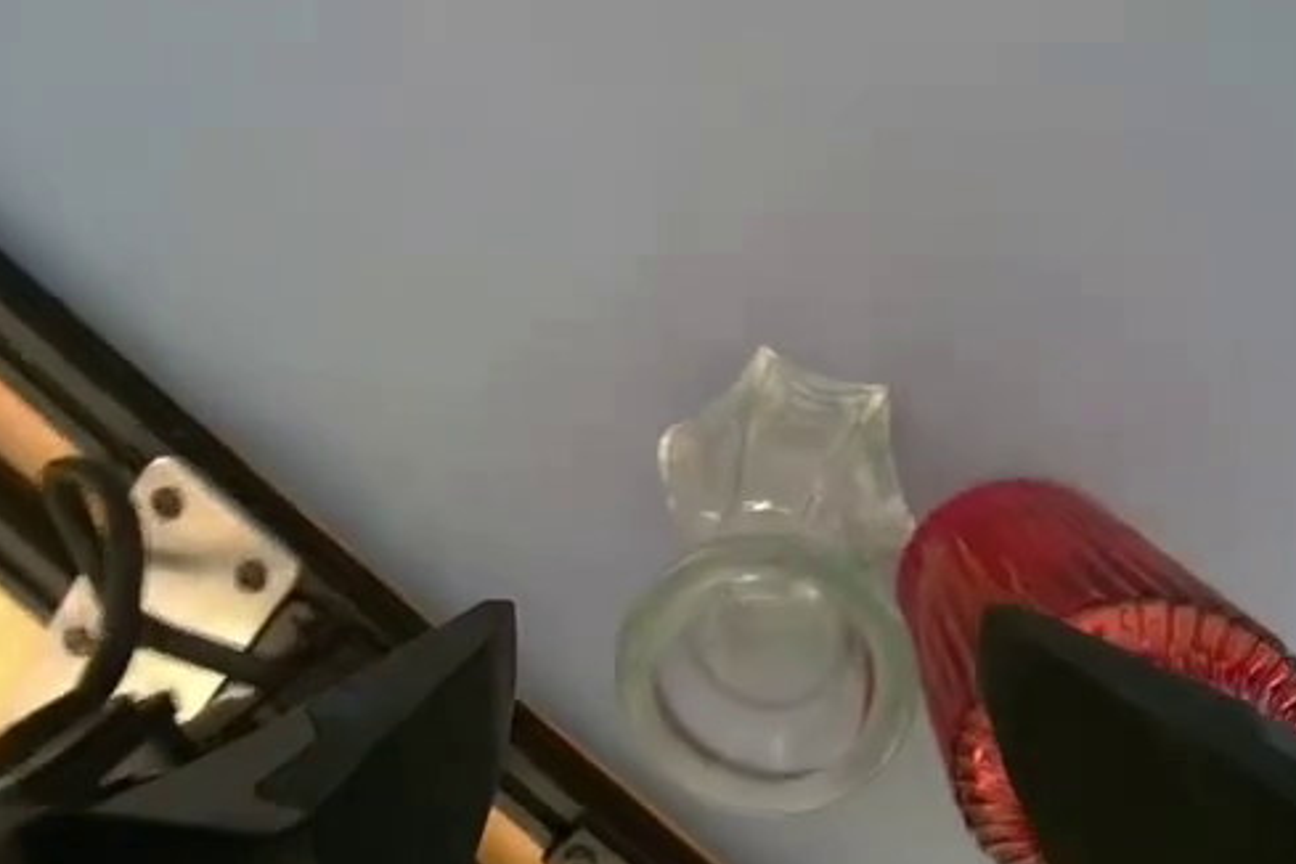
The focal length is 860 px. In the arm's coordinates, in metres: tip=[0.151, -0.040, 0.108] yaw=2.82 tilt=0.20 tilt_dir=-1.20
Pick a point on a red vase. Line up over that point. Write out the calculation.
Red vase: pixel (1019, 541)
Going straight down, the gripper lands at: (763, 467)
Gap right in the image ≈ 0.057 m
Gap up in the image ≈ -0.009 m
Image right, in the arm's axes = (cos(yaw), sin(yaw)) = (cos(2.82), sin(2.82)) = (-0.949, 0.316)
Image up, in the arm's axes = (-sin(yaw), cos(yaw)) = (-0.316, -0.949)
Move = gap right · image right + gap up · image up = 0.057 · (-0.949, 0.316) + (-0.009) · (-0.316, -0.949) = (-0.051, 0.027) m
Target = tip + move = (0.151, -0.040) + (-0.051, 0.027) = (0.100, -0.013) m
Length of the move = √((-0.051)² + 0.027²) = 0.058 m
Lined up before moving (within 0.02 m)? 0.058 ≥ 0.02, so no
